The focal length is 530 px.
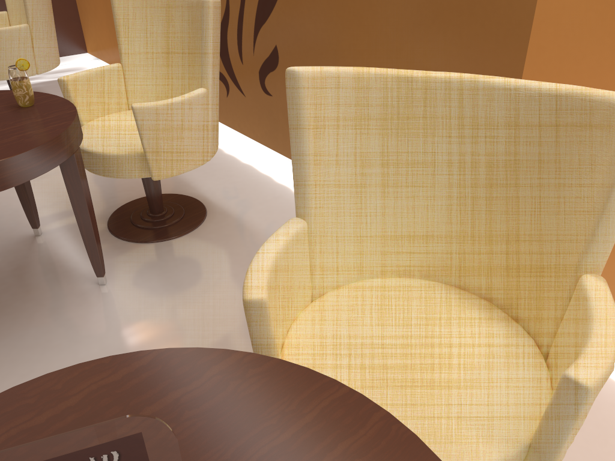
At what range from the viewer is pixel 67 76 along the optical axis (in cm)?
236

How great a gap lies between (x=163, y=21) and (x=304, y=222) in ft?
5.49

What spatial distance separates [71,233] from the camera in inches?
99.2

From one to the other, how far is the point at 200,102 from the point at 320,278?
1.13 m

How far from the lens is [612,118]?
989 millimetres

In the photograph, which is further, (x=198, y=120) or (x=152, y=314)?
(x=198, y=120)

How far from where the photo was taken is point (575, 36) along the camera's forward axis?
1.55 meters

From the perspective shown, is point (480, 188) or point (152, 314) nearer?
point (480, 188)

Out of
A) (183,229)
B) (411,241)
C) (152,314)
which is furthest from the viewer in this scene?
(183,229)

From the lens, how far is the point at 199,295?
6.92ft

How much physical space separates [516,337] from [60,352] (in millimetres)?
1483

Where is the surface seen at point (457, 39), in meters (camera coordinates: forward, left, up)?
(1.87, -0.53, 0.67)

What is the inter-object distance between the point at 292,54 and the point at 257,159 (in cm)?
77

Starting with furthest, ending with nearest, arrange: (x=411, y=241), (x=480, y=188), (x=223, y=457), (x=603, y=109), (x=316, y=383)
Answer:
1. (x=411, y=241)
2. (x=480, y=188)
3. (x=603, y=109)
4. (x=316, y=383)
5. (x=223, y=457)

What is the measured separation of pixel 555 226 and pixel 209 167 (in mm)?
2314

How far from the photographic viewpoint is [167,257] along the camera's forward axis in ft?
7.67

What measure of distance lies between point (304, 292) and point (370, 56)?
4.27 feet

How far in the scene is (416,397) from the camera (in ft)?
3.52

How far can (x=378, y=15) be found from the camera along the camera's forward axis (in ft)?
6.95

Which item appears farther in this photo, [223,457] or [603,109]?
[603,109]

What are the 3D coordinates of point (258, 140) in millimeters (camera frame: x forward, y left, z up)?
(3179, 292, 540)

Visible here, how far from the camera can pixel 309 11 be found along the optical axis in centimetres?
244

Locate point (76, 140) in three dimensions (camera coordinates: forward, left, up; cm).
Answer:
(187, 81, 32)
